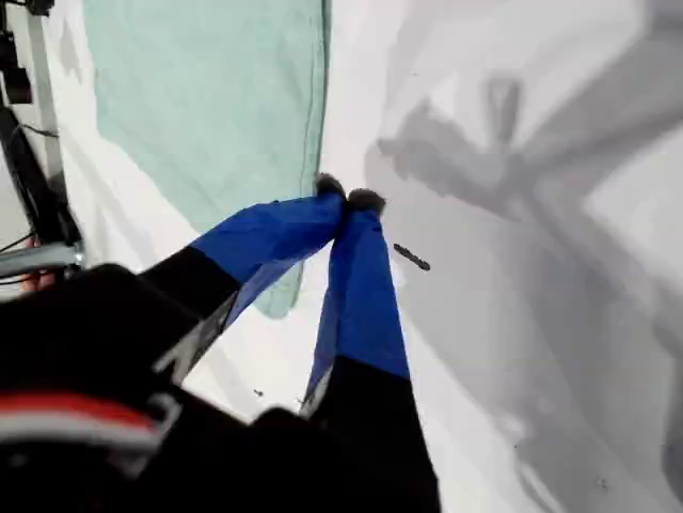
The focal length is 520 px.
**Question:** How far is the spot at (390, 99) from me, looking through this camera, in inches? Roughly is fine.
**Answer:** 7 inches.

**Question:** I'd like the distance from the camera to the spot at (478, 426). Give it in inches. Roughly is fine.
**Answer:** 7 inches from the camera.

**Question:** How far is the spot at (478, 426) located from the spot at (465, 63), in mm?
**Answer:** About 123 millimetres.

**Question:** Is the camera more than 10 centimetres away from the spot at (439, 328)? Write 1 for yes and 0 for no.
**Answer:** 1

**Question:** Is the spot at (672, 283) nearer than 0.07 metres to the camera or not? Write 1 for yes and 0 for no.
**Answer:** 0

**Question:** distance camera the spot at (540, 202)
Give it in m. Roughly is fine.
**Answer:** Depth: 0.15 metres.

